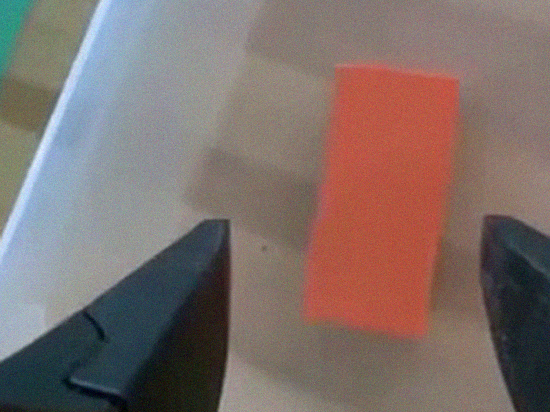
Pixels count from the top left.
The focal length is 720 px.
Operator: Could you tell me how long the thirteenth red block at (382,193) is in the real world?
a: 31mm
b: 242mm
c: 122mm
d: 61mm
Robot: d
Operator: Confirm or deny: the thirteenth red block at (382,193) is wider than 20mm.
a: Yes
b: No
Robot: a
